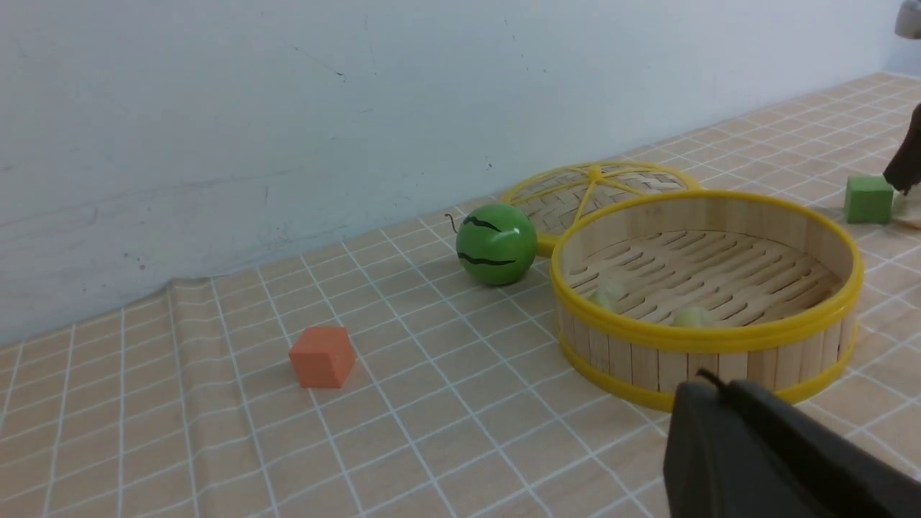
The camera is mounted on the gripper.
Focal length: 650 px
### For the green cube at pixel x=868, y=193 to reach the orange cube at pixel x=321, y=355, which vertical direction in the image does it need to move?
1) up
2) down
2)

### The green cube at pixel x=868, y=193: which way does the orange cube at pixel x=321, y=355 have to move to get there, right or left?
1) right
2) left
1)

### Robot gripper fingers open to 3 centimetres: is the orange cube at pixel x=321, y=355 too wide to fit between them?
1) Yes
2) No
1)

